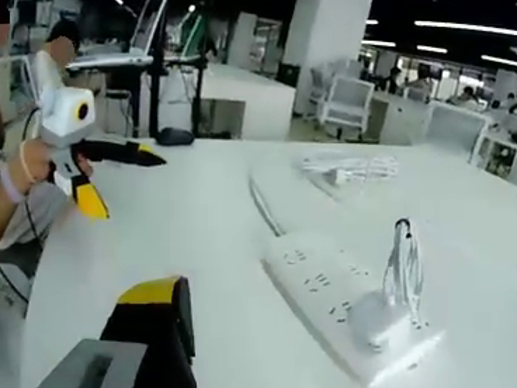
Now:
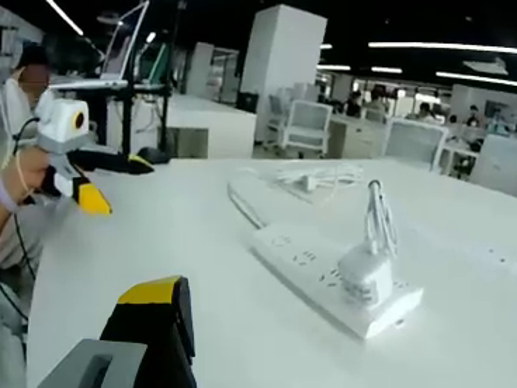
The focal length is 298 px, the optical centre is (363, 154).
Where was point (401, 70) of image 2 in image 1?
[446, 51]
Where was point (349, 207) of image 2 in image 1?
[378, 205]
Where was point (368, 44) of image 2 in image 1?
[415, 22]
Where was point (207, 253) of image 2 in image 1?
[214, 262]
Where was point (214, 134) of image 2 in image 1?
[250, 107]
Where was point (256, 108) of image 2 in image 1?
[296, 82]
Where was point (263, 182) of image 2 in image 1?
[290, 171]
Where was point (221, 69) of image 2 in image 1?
[264, 40]
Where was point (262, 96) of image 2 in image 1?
[303, 69]
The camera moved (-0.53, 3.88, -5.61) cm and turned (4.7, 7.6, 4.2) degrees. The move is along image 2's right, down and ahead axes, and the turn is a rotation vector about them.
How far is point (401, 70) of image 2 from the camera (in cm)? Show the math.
In image 1: (446, 51)
Lens distortion: too large to triangulate
Depth ≈ 508.2 cm
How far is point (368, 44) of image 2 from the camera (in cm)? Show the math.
In image 1: (415, 22)
Lens distortion: too large to triangulate
Depth ≈ 514.7 cm
